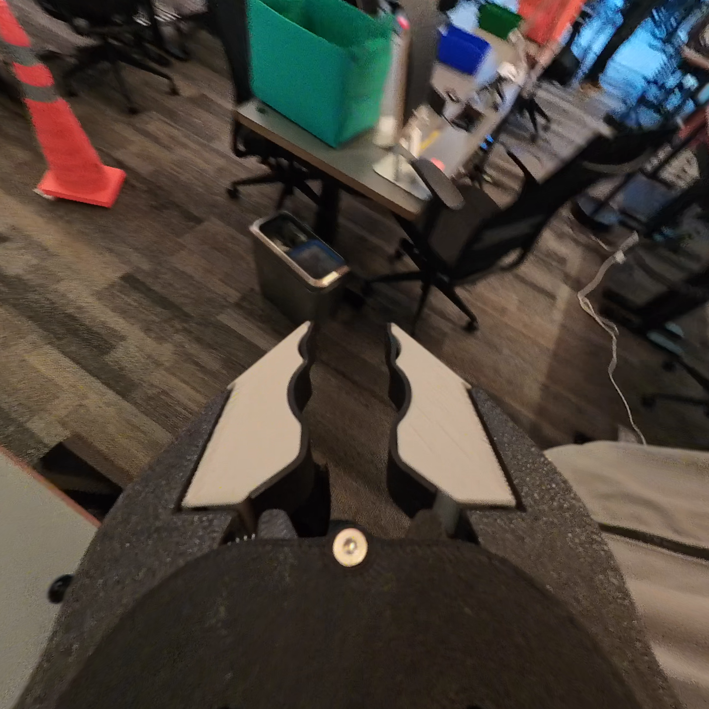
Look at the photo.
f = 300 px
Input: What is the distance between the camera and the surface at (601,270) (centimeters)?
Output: 218.2 cm.
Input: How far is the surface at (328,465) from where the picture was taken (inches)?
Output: 47.8 in.
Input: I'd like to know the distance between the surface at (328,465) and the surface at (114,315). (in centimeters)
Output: 116.2 cm.
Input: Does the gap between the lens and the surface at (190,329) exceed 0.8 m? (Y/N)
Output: Y.
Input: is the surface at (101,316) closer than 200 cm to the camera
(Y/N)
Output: Y.
